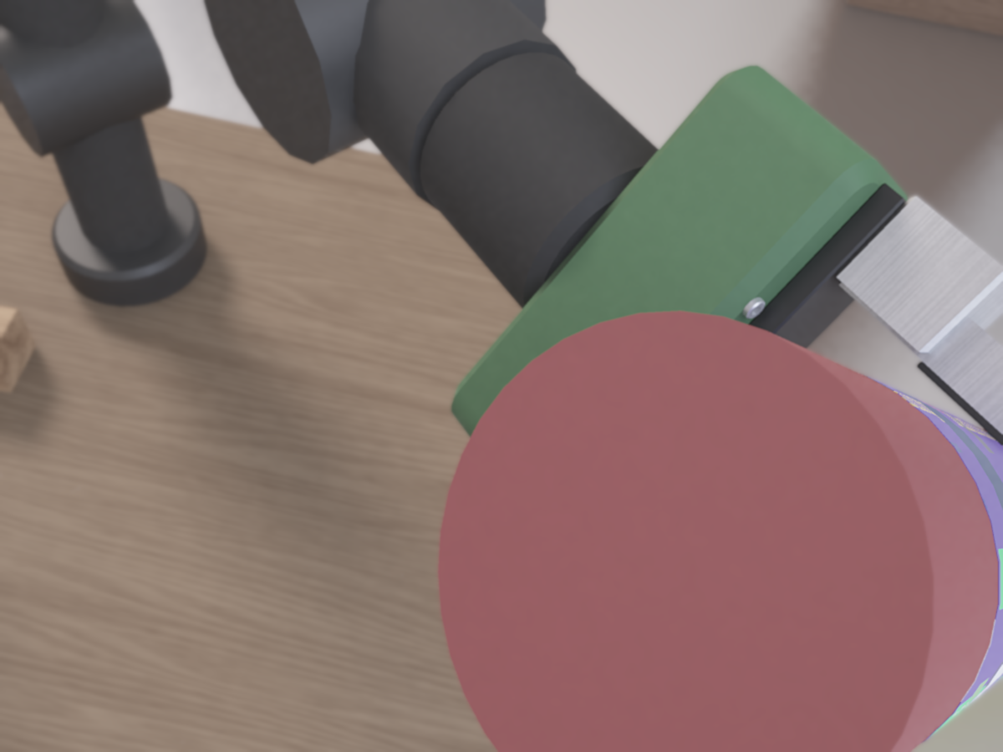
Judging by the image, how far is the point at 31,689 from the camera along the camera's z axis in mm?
528

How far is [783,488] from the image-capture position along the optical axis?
106 mm

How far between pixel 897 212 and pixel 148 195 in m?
0.533

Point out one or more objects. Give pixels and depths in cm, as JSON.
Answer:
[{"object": "bottle", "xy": [718, 550], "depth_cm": 10.9}]

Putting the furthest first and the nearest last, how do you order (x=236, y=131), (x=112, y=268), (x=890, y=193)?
(x=236, y=131), (x=112, y=268), (x=890, y=193)

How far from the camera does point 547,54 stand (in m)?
0.263

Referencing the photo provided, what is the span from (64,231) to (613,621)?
2.092 feet

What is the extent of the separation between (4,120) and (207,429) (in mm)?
333

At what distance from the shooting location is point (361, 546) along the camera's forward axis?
0.589m

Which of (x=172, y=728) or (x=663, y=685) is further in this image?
(x=172, y=728)

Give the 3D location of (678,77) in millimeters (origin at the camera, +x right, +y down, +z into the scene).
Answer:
(361, -611, 2062)

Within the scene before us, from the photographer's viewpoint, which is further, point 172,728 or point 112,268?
point 112,268

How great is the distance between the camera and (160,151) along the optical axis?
0.762m

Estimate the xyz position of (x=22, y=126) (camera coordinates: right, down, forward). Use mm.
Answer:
(-270, -141, 568)

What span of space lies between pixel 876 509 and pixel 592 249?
5.46 inches

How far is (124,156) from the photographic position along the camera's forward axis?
1.973ft

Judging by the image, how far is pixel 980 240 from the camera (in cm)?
185.6

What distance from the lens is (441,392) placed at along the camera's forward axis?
655 mm
